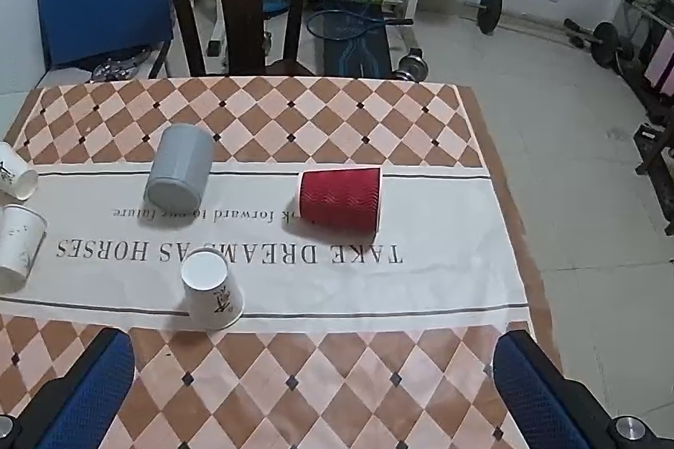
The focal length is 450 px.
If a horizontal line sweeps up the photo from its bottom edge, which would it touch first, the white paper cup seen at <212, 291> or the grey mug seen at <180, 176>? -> the white paper cup
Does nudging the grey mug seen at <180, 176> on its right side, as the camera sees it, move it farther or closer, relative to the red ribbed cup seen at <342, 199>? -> farther
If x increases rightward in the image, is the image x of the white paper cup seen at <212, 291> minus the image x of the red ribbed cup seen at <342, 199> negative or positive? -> negative
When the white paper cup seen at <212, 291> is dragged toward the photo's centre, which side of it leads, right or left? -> right
